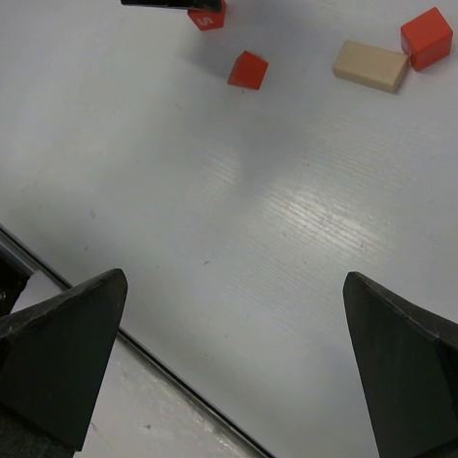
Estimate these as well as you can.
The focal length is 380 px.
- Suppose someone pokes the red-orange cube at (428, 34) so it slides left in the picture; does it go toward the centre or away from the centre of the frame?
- Toward the centre.
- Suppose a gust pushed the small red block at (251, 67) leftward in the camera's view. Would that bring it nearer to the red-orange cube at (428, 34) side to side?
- No.
